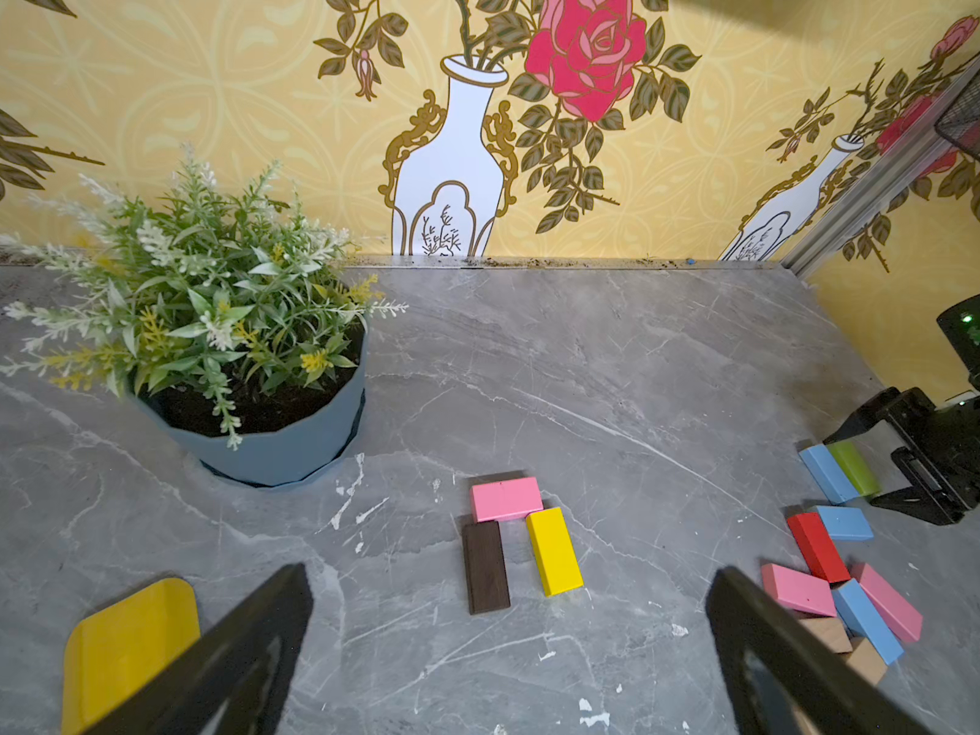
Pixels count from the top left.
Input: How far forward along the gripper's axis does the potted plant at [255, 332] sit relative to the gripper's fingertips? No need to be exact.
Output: 13 cm
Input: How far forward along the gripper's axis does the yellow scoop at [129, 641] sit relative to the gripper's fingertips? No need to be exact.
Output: 8 cm
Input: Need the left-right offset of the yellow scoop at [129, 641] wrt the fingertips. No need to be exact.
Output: left by 22 cm
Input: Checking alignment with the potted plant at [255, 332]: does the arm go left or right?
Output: left
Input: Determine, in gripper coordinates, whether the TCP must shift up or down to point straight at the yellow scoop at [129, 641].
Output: down
